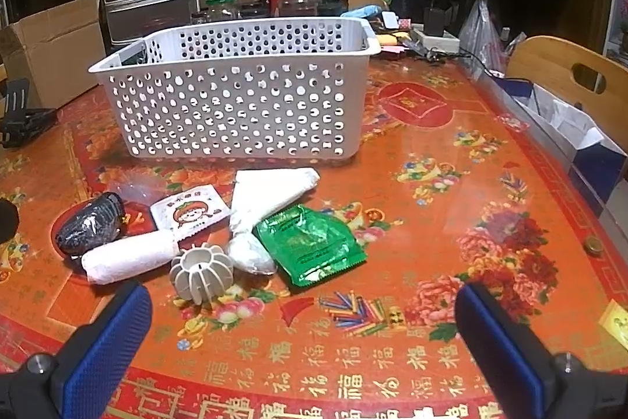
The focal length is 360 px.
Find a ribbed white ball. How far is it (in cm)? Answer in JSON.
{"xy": [200, 275], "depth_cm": 22.1}
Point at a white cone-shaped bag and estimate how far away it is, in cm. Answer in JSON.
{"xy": [267, 196], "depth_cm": 30.1}
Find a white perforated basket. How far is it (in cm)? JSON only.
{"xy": [238, 100], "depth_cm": 32.9}
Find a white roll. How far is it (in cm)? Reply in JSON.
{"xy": [130, 255], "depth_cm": 24.0}
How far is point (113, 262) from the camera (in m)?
0.233
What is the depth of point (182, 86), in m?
0.320
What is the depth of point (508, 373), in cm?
6.7
